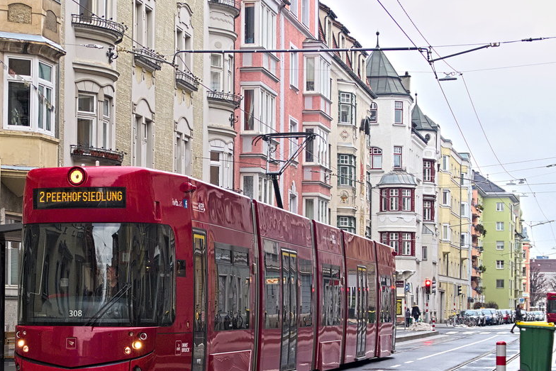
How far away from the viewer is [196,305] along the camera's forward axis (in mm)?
16440

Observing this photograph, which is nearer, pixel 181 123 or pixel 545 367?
pixel 545 367

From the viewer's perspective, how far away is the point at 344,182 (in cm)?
6400

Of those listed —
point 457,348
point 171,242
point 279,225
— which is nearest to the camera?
point 171,242

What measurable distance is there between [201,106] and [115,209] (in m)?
23.9

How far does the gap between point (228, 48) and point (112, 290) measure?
27342 millimetres

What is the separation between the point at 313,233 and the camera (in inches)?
956

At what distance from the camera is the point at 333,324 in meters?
25.9

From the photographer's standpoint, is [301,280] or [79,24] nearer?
[301,280]

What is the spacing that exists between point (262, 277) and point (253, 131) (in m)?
25.8

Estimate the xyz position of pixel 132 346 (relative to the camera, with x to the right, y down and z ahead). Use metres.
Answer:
(-1.86, 2.07, 15.27)

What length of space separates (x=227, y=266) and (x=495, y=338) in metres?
40.4

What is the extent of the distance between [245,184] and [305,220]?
21.8 m

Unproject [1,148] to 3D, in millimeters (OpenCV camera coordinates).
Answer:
(-6024, -806, 25850)

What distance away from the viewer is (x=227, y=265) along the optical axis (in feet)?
58.9

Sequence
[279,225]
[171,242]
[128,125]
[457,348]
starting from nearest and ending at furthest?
[171,242] → [279,225] → [128,125] → [457,348]

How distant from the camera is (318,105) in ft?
183

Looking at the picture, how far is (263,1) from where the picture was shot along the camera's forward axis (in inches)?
1831

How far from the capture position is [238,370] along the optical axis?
60.6 ft

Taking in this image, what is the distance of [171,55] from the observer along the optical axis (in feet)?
119

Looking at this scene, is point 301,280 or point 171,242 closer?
point 171,242

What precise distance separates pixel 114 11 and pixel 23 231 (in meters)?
15.8

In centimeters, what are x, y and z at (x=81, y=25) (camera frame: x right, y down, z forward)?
(-476, -388, 2900)
